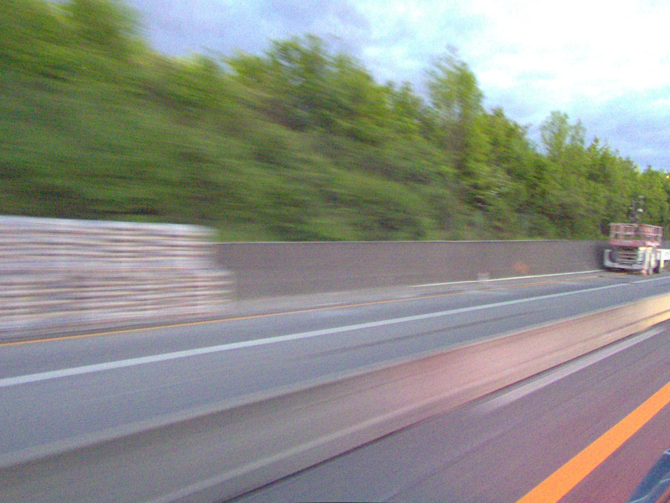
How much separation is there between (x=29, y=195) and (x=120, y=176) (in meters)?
1.95

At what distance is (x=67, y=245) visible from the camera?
7043 mm

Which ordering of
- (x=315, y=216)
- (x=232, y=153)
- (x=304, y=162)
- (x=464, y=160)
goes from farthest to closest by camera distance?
1. (x=464, y=160)
2. (x=304, y=162)
3. (x=315, y=216)
4. (x=232, y=153)

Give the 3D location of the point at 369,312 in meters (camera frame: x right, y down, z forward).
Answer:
(0.78, 1.31, 9.23)

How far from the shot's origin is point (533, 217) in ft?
82.5

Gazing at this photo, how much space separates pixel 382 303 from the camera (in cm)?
1084

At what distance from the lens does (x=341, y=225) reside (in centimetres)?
1369

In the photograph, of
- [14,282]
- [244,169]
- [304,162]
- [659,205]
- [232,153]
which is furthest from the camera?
[659,205]

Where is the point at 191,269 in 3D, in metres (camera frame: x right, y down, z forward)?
(-2.80, 0.34, 8.15)

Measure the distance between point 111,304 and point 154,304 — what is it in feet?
2.30

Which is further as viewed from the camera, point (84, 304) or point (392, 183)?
point (392, 183)

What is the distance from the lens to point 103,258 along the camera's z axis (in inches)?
286

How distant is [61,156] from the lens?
946 cm

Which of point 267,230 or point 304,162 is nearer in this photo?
point 267,230

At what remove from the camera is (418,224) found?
17811mm

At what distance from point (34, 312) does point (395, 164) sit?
1517 centimetres

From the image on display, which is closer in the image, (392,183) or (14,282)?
(14,282)

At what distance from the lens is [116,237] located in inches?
290

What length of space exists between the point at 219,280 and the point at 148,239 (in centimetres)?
153

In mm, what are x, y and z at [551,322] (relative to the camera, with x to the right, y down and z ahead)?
(4355, 1373, 8273)

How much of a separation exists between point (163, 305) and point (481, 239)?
14502mm

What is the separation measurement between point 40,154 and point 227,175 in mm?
4578

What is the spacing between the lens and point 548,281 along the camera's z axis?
18321 millimetres
